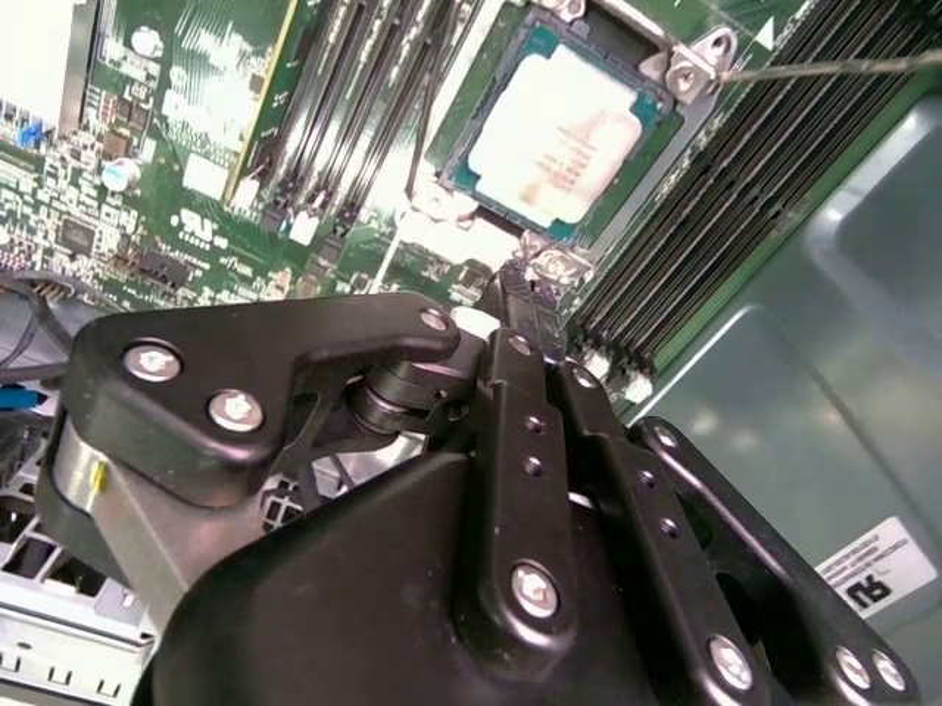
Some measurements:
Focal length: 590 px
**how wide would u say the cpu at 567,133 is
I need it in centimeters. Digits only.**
4.4

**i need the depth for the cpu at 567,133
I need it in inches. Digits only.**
7.0

